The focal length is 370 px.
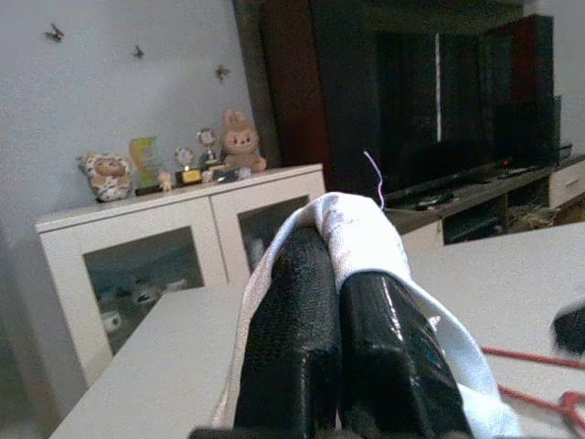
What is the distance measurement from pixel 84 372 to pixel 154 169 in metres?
0.618

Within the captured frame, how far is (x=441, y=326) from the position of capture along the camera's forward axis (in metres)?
0.087

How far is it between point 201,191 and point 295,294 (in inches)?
38.92

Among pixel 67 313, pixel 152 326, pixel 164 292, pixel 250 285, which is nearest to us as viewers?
pixel 250 285

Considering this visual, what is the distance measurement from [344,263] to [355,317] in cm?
1.5

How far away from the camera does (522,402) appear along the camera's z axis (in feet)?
0.997

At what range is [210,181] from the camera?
1.188 meters

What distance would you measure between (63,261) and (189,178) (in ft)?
1.602

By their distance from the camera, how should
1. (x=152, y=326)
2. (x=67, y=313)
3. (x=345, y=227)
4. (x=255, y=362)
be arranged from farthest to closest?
(x=67, y=313) → (x=152, y=326) → (x=345, y=227) → (x=255, y=362)

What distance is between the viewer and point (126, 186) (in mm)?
1160

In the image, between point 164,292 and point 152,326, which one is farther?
point 164,292

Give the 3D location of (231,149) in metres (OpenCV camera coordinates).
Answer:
(-0.231, -0.255, 1.343)

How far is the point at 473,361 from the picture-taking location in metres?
0.090

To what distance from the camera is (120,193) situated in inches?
44.85

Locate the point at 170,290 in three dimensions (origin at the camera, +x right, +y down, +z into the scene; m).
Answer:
(-0.347, 0.195, 1.025)

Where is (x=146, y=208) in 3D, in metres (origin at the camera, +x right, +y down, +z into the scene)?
(-0.379, -0.031, 0.941)

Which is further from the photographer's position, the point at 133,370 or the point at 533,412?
the point at 133,370

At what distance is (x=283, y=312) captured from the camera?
0.064m

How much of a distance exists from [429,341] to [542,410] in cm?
31.8

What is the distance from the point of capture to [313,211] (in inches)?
4.07

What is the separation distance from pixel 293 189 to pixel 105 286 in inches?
23.18

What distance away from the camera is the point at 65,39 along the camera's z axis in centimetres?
111.0

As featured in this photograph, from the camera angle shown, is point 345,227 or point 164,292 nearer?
point 345,227
